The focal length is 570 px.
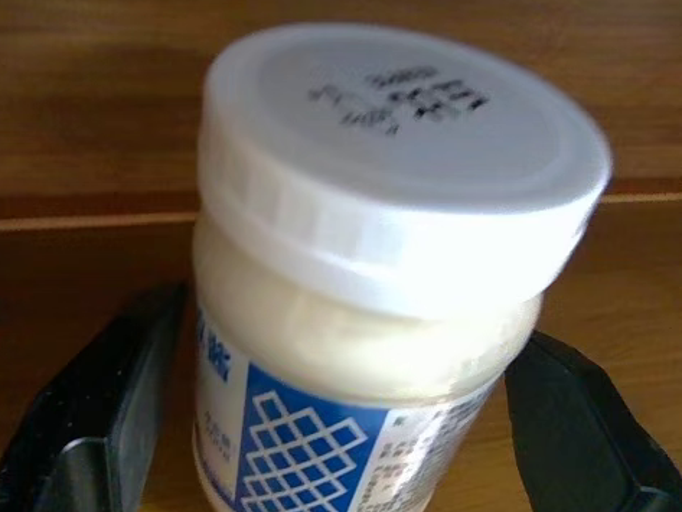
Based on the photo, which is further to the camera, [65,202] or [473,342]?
[65,202]

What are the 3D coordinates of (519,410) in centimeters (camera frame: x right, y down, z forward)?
(3.3, 2.8, 10.5)

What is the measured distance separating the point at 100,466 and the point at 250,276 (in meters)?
0.030

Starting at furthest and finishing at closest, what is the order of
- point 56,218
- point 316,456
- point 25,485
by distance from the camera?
point 56,218, point 316,456, point 25,485

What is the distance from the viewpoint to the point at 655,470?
0.074m

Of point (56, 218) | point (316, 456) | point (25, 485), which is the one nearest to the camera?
point (25, 485)

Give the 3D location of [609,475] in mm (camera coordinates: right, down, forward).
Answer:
(36, 30, 77)

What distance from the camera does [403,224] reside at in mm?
61

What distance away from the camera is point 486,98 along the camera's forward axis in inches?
3.31

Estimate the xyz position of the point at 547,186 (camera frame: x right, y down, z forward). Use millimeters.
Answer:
(24, -8, 68)

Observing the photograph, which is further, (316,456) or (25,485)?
(316,456)

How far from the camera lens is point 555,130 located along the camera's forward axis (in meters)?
0.080

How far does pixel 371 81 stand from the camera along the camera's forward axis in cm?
8.0

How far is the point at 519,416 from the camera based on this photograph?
105 millimetres

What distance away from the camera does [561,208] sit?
0.219 ft

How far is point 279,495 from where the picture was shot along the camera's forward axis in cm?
9.8

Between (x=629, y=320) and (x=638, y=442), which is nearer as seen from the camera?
(x=638, y=442)

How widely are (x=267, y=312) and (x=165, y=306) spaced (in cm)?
2.7

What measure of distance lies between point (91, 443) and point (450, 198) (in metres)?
0.051

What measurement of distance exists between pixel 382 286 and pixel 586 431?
4.1cm

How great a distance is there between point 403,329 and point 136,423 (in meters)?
0.039

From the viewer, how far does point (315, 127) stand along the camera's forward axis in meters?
0.068

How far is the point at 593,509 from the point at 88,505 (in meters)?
0.068
